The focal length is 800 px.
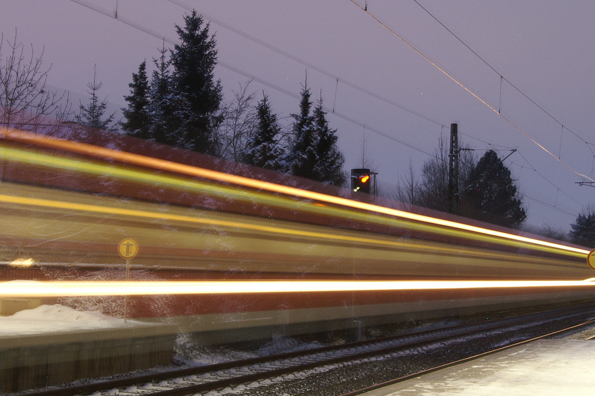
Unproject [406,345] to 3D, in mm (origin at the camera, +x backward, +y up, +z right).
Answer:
(-19582, -3597, 2663)

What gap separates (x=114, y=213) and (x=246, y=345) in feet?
19.8

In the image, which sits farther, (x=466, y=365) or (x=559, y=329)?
(x=559, y=329)

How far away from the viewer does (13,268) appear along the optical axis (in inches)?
792

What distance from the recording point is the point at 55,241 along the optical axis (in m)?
17.3

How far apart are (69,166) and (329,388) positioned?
7600 mm

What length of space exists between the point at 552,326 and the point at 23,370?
63.6 ft

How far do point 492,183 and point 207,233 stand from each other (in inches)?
1653

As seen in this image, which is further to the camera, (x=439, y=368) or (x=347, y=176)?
(x=347, y=176)

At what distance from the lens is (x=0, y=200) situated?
1612 cm

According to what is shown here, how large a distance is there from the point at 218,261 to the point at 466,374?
271 inches

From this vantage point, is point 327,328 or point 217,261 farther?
point 327,328

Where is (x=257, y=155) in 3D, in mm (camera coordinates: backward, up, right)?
(-33043, 1742, -1634)

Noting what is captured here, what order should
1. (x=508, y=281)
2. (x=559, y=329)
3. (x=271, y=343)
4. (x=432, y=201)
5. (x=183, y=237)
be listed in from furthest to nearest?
1. (x=432, y=201)
2. (x=508, y=281)
3. (x=559, y=329)
4. (x=271, y=343)
5. (x=183, y=237)

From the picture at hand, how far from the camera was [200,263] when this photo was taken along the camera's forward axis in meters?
17.8

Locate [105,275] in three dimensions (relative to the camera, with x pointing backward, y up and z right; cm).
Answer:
(-1848, -181, -446)

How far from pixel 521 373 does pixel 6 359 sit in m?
8.09

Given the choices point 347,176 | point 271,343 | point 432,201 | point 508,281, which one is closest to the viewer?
point 271,343

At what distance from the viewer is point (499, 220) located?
62051 millimetres

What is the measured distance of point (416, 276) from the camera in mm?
23961

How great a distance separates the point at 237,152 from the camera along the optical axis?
37899mm

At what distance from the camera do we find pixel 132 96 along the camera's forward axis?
133ft

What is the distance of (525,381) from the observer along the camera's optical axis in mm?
11857
